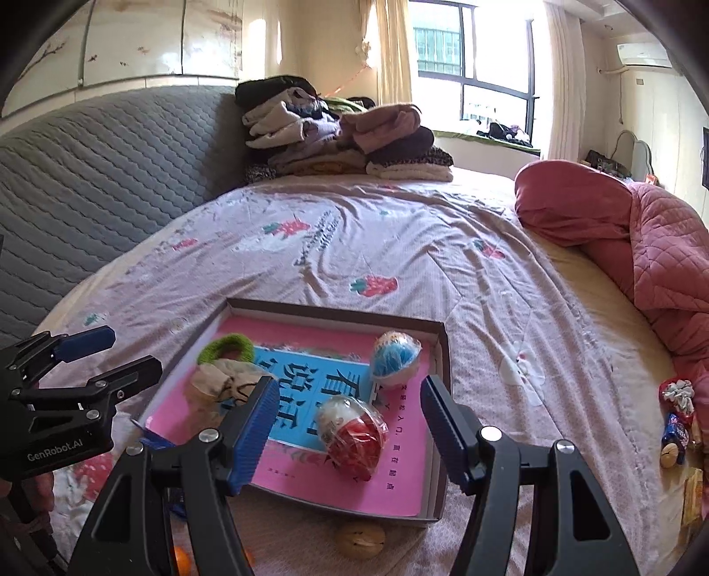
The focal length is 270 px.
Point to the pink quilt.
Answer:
(643,248)

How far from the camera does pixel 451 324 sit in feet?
1.156

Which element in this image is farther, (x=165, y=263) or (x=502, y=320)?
(x=165, y=263)

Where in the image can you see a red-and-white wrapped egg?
(352, 432)

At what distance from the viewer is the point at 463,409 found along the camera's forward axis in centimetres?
9.0

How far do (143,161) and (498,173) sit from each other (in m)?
2.872

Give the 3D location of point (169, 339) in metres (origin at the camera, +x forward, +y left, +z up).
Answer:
(0.330, 0.265, -0.042)

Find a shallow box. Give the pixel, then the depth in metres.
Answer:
(444, 355), 0.284 metres

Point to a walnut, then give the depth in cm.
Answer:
(360,538), 14.0 cm

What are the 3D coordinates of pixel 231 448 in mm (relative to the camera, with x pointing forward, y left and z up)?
(70, 37, -43)

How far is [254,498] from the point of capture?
18.0 cm

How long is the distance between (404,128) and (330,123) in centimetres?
45.2

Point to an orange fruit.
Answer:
[183,558]

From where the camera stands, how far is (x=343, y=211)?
0.659m

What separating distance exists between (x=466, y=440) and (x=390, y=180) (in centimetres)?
111.3

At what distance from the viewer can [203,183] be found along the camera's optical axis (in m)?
0.930

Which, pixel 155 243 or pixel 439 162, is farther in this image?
pixel 439 162

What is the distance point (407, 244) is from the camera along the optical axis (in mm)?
525

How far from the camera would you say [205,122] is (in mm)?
866

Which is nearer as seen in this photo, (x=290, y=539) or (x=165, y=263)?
(x=290, y=539)

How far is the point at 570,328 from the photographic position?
307 millimetres

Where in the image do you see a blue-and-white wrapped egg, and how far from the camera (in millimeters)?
(395,359), 237 millimeters

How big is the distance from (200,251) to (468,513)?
25.68 inches
